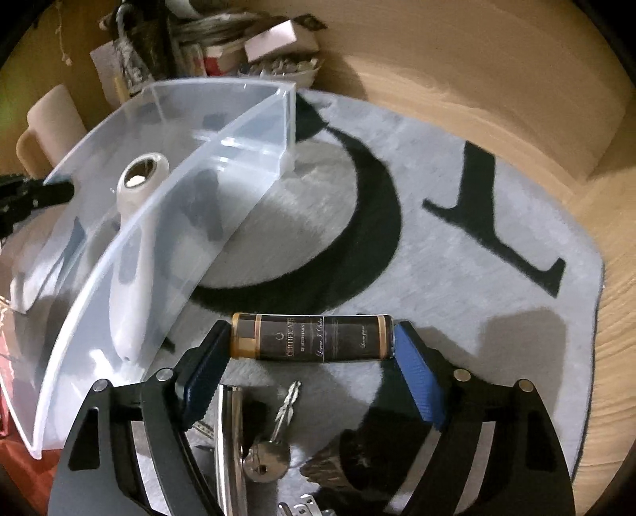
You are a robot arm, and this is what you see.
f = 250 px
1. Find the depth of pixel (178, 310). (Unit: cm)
Pixel (178, 310) sits about 13 cm away.
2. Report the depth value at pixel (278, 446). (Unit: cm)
That's 10 cm.
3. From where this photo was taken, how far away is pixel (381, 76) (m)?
Close to 0.25 m.
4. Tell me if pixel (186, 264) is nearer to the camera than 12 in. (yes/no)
Yes
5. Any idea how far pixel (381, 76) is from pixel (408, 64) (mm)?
45 mm or so.
